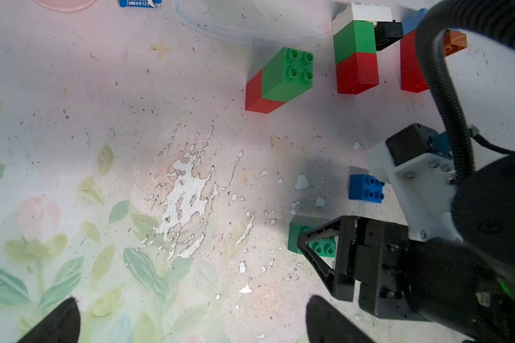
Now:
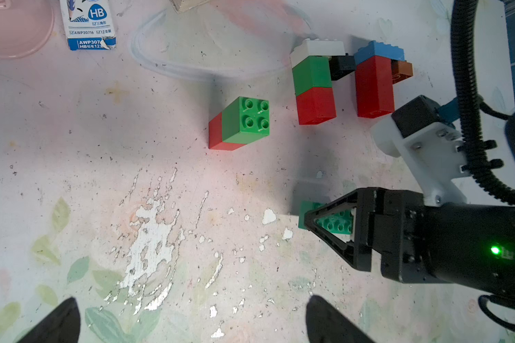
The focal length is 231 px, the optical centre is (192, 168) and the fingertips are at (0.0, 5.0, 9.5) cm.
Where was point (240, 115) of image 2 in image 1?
[284, 65]
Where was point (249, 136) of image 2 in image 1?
[290, 89]
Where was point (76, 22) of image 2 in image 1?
out of view
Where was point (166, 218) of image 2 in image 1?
[201, 173]
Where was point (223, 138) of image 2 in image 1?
[262, 93]
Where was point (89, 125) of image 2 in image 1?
[134, 79]
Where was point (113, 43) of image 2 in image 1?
[159, 1]
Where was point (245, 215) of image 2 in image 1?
[278, 178]
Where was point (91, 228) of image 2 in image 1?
[132, 174]
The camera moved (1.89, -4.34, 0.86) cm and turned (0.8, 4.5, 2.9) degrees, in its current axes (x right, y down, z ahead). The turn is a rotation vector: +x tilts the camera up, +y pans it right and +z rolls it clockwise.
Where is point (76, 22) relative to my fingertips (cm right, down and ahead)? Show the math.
Match in image 1: out of view, so can't triangulate
Estimated depth ≈ 23.5 cm
Right of the camera ≈ -11.8 cm
Down from the camera ≈ -13.9 cm
Offset = (right, down, depth) - fingertips = (-11.8, -13.9, 23.5) - (0.0, 5.0, 9.5) = (-11.8, -18.9, 14.0) cm
If I closed now, would that point be between the fingertips? no
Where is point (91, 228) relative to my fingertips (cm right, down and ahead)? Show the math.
Match in image 1: (132, 174)
Lens distortion: small, but non-square pixels can throw off triangulation
Estimated depth ≈ 23.6 cm
Right of the camera ≈ -10.3 cm
Down from the camera ≈ 5.7 cm
Offset = (right, down, depth) - fingertips = (-10.3, 5.7, 23.6) - (0.0, 5.0, 9.5) = (-10.3, 0.7, 14.1) cm
If I closed now, would that point be between the fingertips? no
